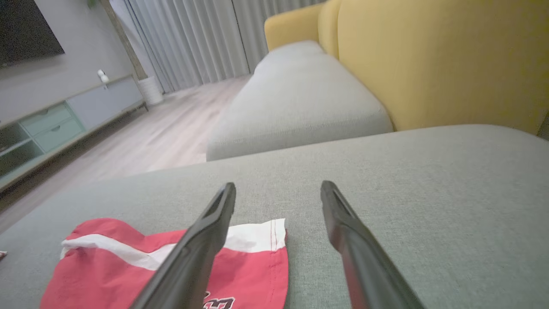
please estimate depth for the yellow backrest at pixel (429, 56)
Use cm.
Estimated at 42.5 cm.
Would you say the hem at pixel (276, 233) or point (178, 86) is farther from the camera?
Point (178, 86) is more distant.
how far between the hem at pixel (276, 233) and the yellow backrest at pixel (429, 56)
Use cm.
48.3 cm
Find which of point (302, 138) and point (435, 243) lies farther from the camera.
Point (302, 138), by depth.
